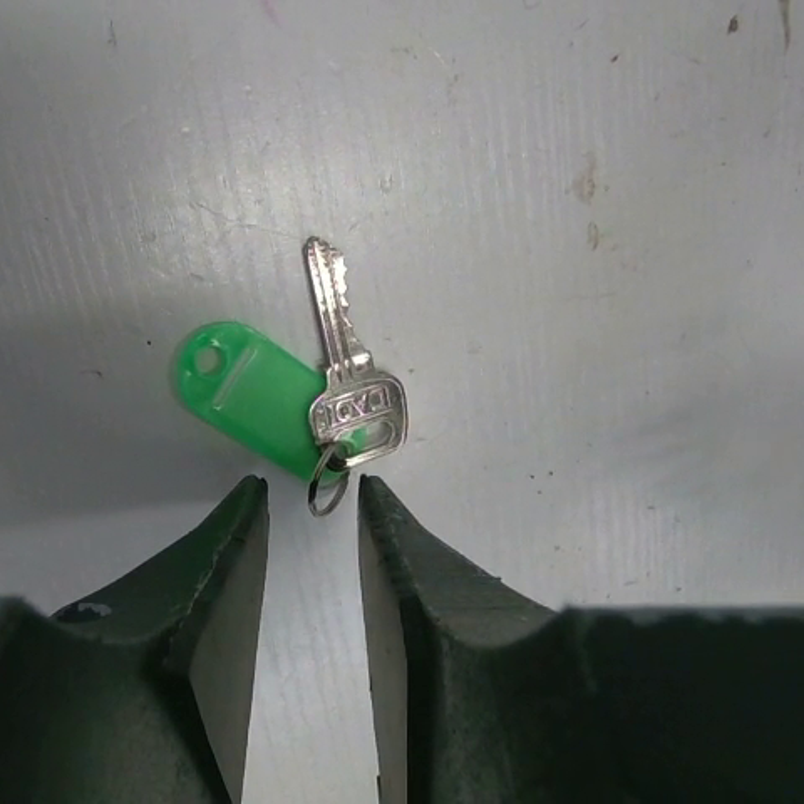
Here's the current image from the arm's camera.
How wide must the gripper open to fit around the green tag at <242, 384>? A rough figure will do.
2 cm.
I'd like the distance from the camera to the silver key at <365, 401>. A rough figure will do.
15 cm.
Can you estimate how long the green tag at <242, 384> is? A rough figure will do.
3 cm.
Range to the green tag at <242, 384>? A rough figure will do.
14 cm.
